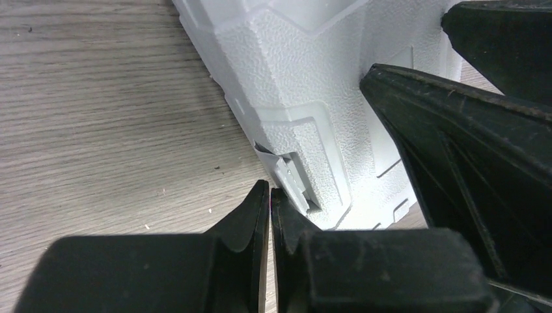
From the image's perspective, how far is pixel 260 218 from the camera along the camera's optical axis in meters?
0.102

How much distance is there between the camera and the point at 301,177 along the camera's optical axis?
126 millimetres

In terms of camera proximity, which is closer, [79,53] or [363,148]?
[79,53]

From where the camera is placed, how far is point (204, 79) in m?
0.127

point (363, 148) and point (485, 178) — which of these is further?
point (363, 148)

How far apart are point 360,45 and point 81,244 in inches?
3.98

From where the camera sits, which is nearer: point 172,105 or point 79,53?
point 79,53

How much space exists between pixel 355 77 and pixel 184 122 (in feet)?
0.258

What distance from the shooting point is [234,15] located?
0.076m

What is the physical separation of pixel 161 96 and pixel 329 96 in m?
0.071

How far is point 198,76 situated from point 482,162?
0.110 m

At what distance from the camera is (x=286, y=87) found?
9.3 cm

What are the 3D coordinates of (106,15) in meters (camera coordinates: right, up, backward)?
(-0.060, 0.050, -0.098)

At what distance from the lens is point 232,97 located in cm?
10.9

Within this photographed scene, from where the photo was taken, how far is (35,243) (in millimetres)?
123

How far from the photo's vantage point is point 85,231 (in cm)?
13.2

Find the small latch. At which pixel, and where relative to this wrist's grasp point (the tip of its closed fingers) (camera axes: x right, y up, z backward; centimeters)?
(293,176), offset (1.1, 1.0, 2.5)

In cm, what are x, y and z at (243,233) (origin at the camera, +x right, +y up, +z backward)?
(-0.9, -2.3, -8.3)
